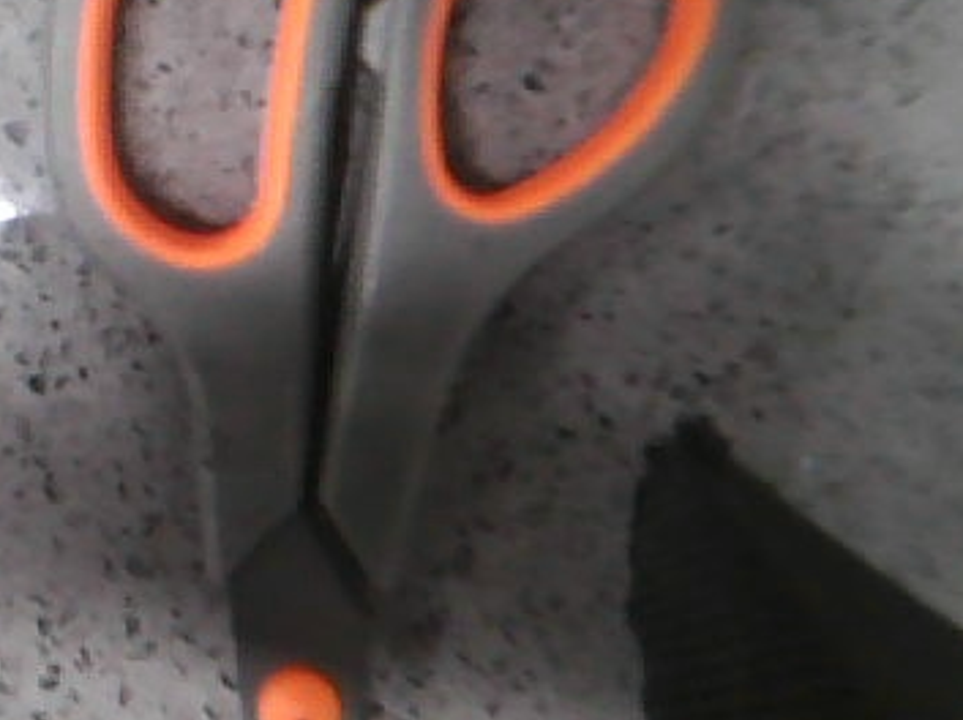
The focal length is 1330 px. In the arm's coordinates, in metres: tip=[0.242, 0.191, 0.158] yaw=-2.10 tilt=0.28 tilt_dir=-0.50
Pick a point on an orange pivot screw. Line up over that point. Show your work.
Orange pivot screw: at (298, 710)
Spot straight below the gripper: (313, 431)
Offset right in the image ≈ -0.003 m
Offset up in the image ≈ -0.033 m
Image right, in the arm's axes = (cos(yaw), sin(yaw)) = (cos(-2.10), sin(-2.10)) = (-0.505, -0.863)
Image up, in the arm's axes = (-sin(yaw), cos(yaw)) = (0.863, -0.505)
Move = offset right * image right + offset up * image up = -0.003 * (-0.505, -0.863) + (-0.033) * (0.863, -0.505) = (-0.027, 0.019) m
New position = tip + move = (0.242, 0.191) + (-0.027, 0.019) = (0.215, 0.210) m
Distance to move = sqrt((-0.027)^2 + 0.019^2) = 0.033 m
Already lined up (within 0.02 m)? 0.033 >= 0.02, so no
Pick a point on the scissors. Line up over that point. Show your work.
Scissors: at (244, 358)
Spot straight below the gripper: (313, 431)
Offset right in the image ≈ -0.008 m
Offset up in the image ≈ 0.009 m
Image right, in the arm's axes = (cos(yaw), sin(yaw)) = (cos(-2.10), sin(-2.10)) = (-0.505, -0.863)
Image up, in the arm's axes = (-sin(yaw), cos(yaw)) = (0.863, -0.505)
Move = offset right * image right + offset up * image up = -0.008 * (-0.505, -0.863) + 0.009 * (0.863, -0.505) = (0.012, 0.002) m
New position = tip + move = (0.242, 0.191) + (0.012, 0.002) = (0.254, 0.193) m
Distance to move = sqrt(0.012^2 + 0.002^2) = 0.012 m
Already lined up (within 0.02 m)? 0.012 < 0.02, so yes
